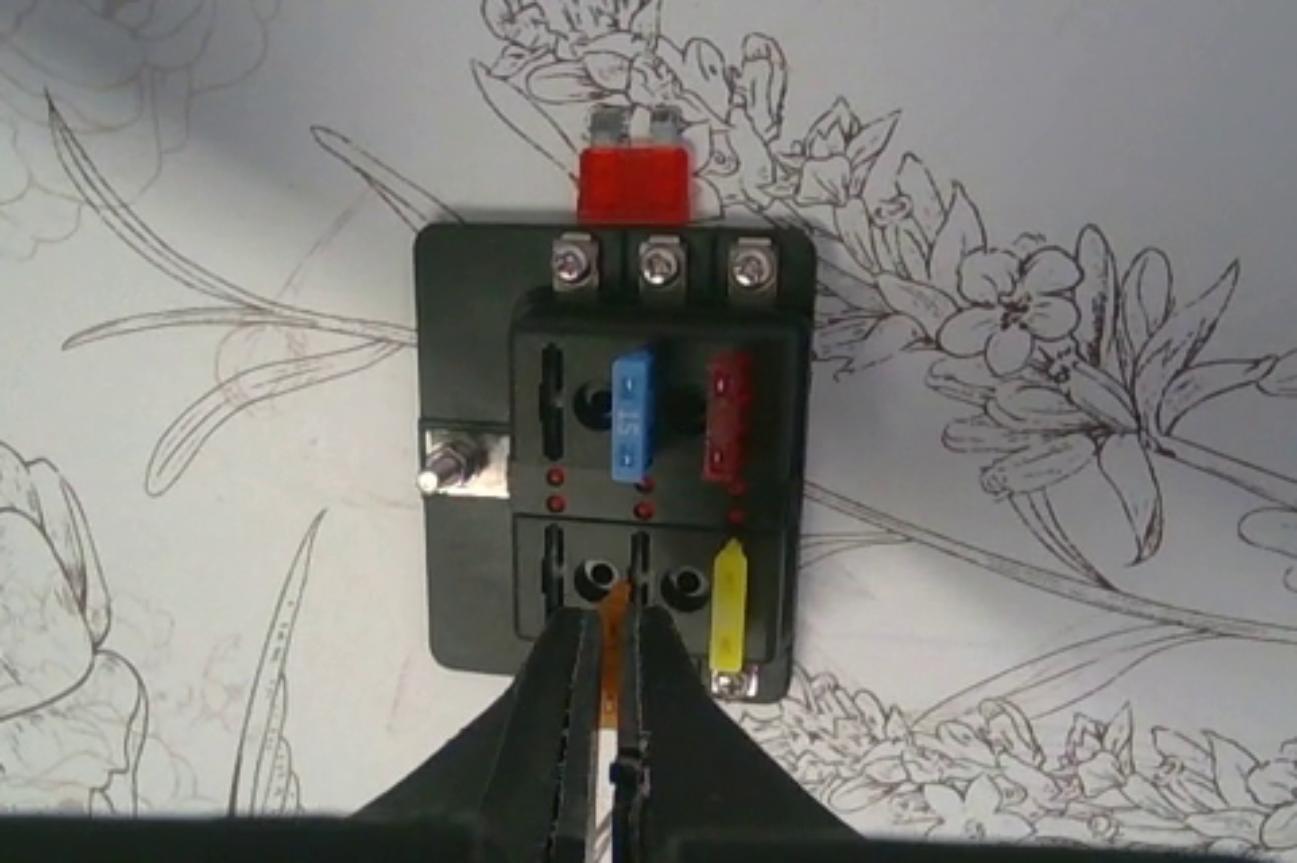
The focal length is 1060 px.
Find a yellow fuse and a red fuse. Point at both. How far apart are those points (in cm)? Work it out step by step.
Yellow fuse: pixel (729, 567), depth ≈ 16.8 cm
Red fuse: pixel (729, 373), depth ≈ 15.8 cm
Offset across the image ≈ 2.9 cm
Depth offset = 16.8 - 15.8 = 1.0 cm
Total distance = √(offset across the image² + depth offset²) = √(2.9² + 1.0²) = 3.1 cm
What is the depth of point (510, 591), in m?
0.201
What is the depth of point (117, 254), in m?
0.207
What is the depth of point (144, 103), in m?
0.197
